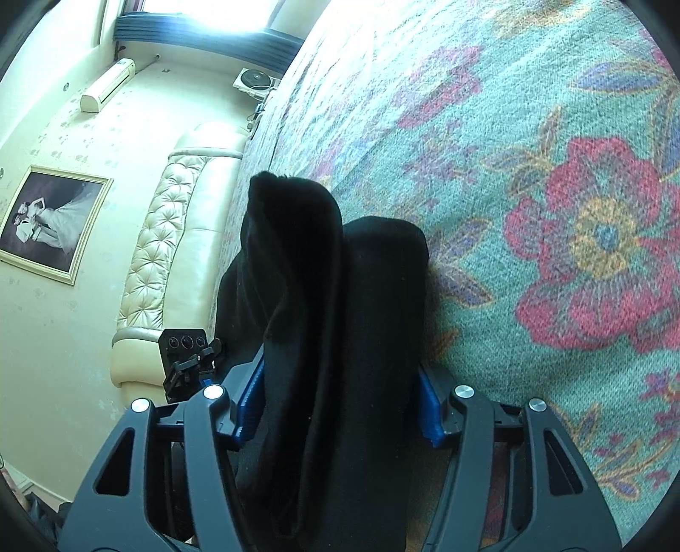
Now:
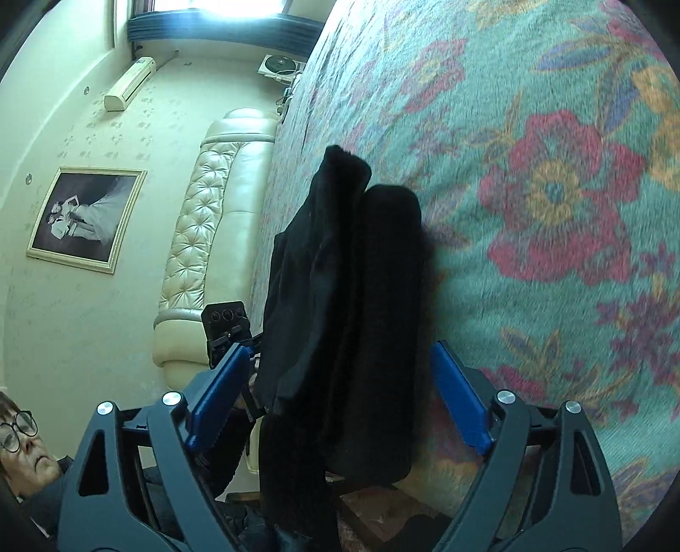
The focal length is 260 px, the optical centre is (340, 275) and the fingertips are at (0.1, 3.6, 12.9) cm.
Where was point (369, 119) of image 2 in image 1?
[350, 135]
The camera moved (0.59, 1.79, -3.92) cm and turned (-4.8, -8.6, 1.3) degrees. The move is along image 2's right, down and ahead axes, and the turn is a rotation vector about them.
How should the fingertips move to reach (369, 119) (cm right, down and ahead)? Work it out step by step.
In image 1: (350, 135)
Lens distortion: too large to triangulate
Depth by eye ~ 24.1 cm
Right of the camera ~ 3.1 cm
Down from the camera ~ -16.7 cm
From the fingertips = (right, down, depth) - fingertips = (3.1, -16.7, 24.1) - (0.1, 3.6, 12.9) = (3.0, -20.3, 11.2) cm
Is that point where the fingertips would close? no
